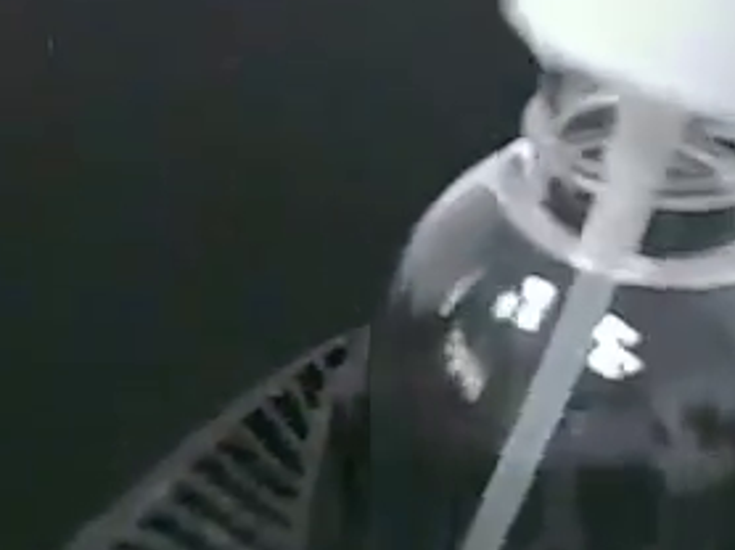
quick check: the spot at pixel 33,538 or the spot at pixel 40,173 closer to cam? spot at pixel 33,538
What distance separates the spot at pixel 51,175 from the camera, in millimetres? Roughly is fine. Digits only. 264
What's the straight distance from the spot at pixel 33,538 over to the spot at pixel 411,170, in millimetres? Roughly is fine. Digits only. 121
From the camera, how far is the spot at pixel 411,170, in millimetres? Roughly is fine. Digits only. 270
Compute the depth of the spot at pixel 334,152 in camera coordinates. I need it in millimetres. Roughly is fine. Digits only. 276
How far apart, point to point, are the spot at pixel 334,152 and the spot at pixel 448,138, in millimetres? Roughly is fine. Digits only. 28
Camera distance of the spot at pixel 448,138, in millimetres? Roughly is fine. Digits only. 283
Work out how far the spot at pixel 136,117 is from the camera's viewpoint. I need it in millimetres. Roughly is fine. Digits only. 289
